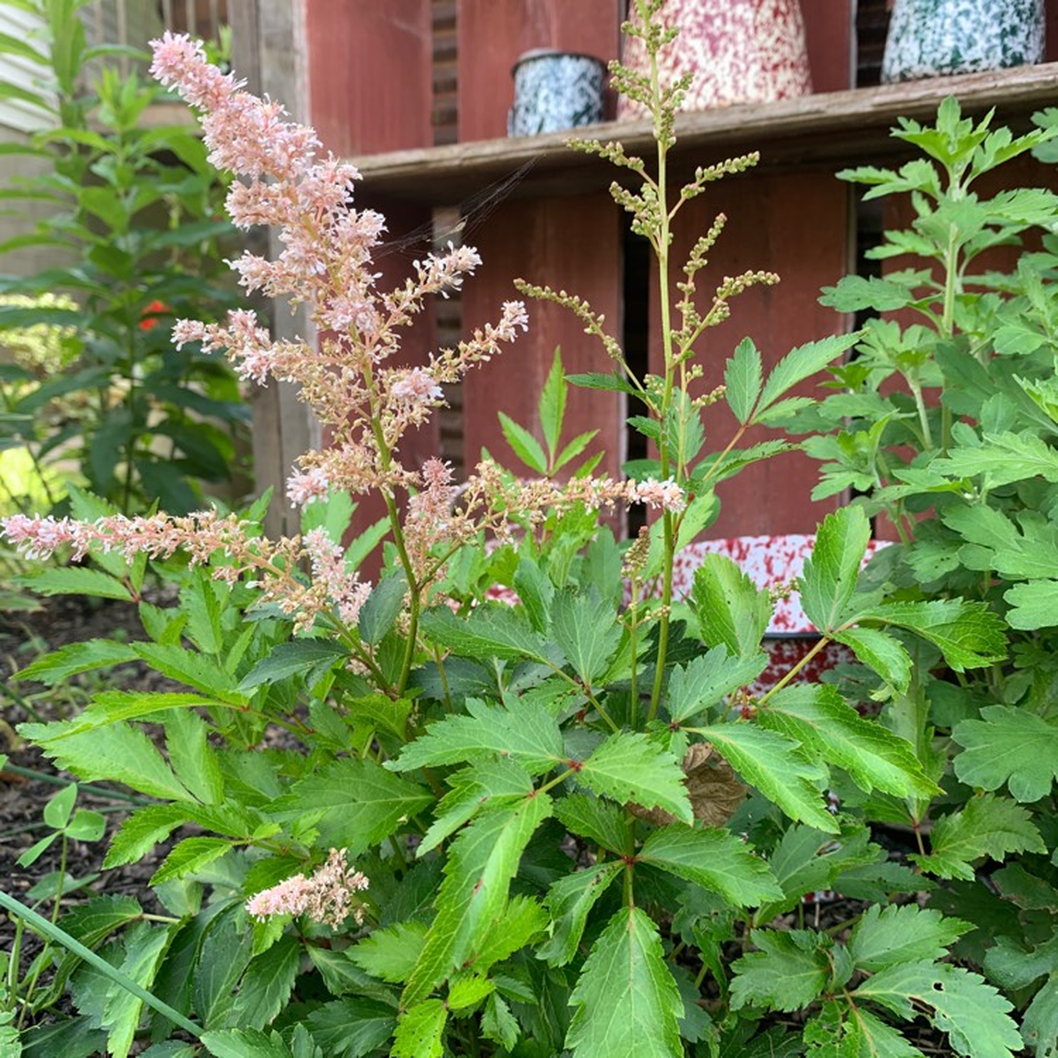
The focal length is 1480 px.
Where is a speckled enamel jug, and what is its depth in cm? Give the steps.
Location: (556, 92)
Edge pixels: (507, 116), (605, 68)
Apparent size = √((605 − 507)² + (116 − 68)²) = 109 px
Actual size ≈ 8.4 cm
Distance = focal length × actual size / apparent size = 1480 × 8.4 / 109 = 114.1 cm
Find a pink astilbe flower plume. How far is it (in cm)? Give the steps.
Location: (315, 895)
Edge pixels: (246, 909), (367, 883)
Apparent size = √((367 − 246)² + (909 − 883)²) = 124 px
Actual size ≈ 5.2 cm
Distance = focal length × actual size / apparent size = 1480 × 5.2 / 124 = 62.1 cm
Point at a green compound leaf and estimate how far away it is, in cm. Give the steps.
Location: (474, 889)
Edge pixels: (406, 1005), (539, 793)
Apparent size = √((539 − 406)² + (1005 − 793)²) = 250 px
Actual size ≈ 9.5 cm
Distance = focal length × actual size / apparent size = 1480 × 9.5 / 250 = 56.2 cm
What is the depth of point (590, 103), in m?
1.132
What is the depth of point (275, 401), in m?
1.236
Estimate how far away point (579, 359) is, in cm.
123.6
